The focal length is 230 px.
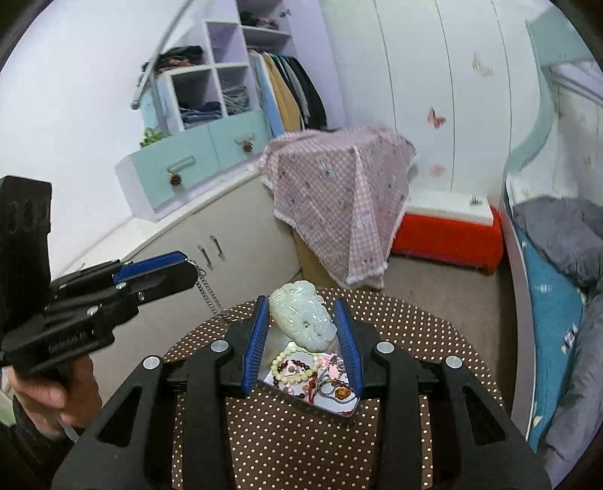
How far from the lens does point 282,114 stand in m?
1.10

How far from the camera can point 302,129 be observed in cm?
123.1

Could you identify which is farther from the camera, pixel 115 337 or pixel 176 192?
pixel 176 192

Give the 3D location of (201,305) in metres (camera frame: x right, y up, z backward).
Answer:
(-0.411, -0.251, -0.892)

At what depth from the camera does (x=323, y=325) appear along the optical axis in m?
0.11

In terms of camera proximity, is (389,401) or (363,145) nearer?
(389,401)

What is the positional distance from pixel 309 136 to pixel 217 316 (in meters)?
1.06

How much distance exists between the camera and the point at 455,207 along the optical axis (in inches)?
44.37

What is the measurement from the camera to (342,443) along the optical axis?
196 mm

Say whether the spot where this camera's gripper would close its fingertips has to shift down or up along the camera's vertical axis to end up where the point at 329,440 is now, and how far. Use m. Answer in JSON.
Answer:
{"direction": "down", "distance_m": 0.194}

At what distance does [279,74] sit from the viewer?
1023mm

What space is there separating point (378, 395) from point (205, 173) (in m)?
1.02

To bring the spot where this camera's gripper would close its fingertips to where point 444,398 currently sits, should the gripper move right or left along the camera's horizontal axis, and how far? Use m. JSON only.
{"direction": "right", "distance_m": 0.045}

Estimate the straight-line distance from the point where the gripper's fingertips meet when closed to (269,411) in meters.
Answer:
0.22

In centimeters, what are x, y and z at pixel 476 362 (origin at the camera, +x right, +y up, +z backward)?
(24.5, -16.3, -22.3)

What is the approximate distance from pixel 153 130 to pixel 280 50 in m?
1.08

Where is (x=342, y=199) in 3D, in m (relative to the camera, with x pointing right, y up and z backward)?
(0.178, 0.193, -0.959)

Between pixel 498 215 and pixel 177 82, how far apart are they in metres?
1.93

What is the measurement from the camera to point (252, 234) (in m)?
1.08

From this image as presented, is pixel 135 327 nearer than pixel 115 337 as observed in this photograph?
No

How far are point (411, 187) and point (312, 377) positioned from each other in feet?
4.91

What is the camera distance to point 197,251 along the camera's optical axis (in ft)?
2.76

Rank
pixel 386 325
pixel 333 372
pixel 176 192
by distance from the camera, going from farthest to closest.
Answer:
1. pixel 176 192
2. pixel 386 325
3. pixel 333 372

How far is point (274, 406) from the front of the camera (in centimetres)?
25.4

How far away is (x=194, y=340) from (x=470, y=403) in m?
0.43

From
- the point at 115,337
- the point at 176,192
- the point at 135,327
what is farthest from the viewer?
the point at 176,192

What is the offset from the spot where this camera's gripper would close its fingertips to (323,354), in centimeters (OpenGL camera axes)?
(3.2, -11.9, -17.7)
